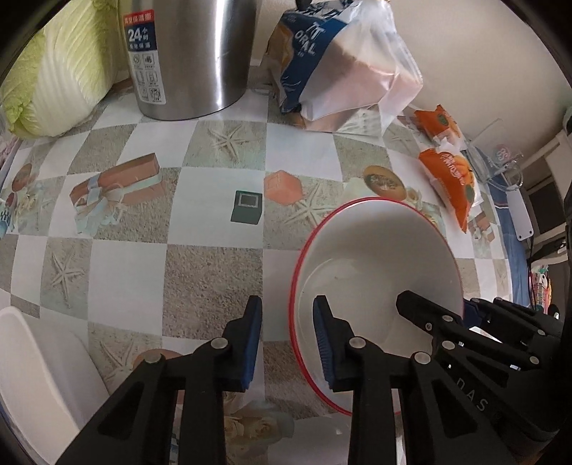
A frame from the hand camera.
Prompt: What is the Euclidean distance between the spot at (x=272, y=400) and the spot at (x=148, y=253), in centimetres?
Response: 13.0 centimetres

Prompt: Can you tell how far the spot at (x=217, y=221) is from the camera, in centimetres?
Response: 14.7 centimetres

Prompt: Next, the distance between the spot at (x=464, y=187) and the spot at (x=217, y=221). Use centimetres.
Response: 25.8 centimetres

Prompt: Is the spot at (x=240, y=201) nearer the camera than the spot at (x=272, y=400) is?
Response: no

